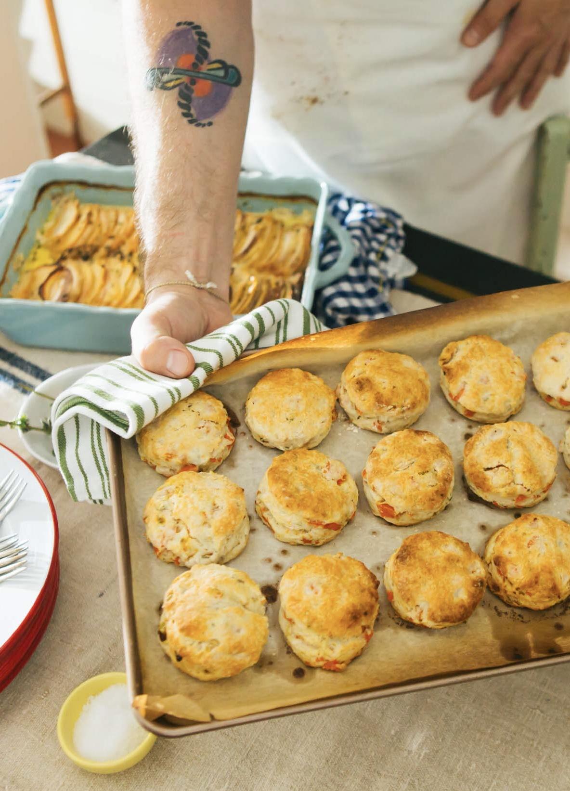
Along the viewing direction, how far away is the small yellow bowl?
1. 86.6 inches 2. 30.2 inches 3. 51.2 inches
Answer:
2
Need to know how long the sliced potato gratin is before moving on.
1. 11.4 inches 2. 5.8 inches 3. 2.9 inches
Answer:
1
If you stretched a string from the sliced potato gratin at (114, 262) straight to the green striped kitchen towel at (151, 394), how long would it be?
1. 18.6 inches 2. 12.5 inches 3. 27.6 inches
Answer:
2
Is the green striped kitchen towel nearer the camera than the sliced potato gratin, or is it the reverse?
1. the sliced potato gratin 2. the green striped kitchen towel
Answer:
2
